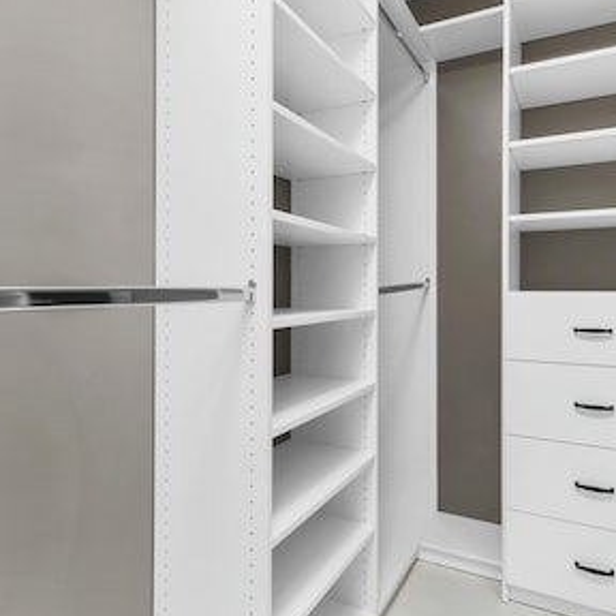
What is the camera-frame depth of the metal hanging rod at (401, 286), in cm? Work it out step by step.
Opposite edges: (378, 292), (431, 282)
Physical size across the line of sight ≈ 22.8 cm
Size in pixels = √((431 − 378)² + (292 − 282)²) = 54 px
Focal length ≈ 540 px
Depth = focal length × physical size / size in pixels = 540 × 22.8 / 54 = 228.0 cm
